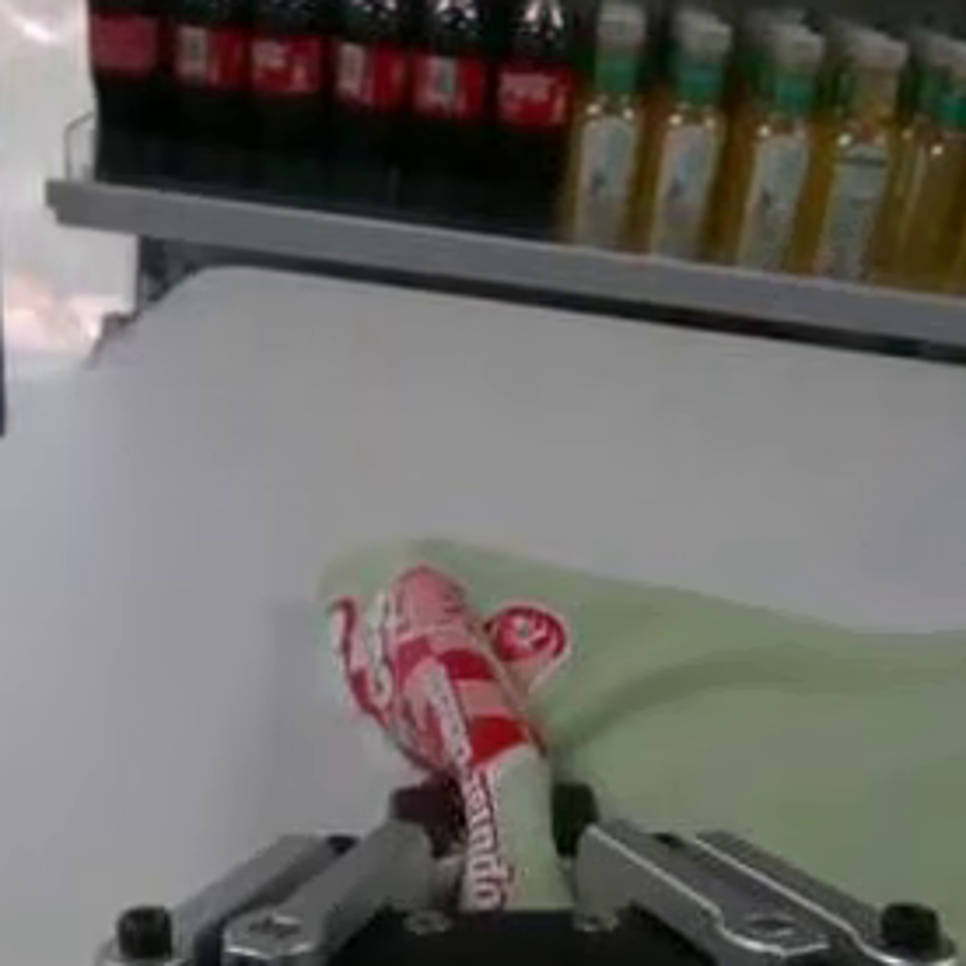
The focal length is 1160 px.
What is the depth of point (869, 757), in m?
0.275
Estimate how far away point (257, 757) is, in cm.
24.9
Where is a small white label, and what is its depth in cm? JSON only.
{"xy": [862, 159], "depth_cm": 96.8}
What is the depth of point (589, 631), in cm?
29.6
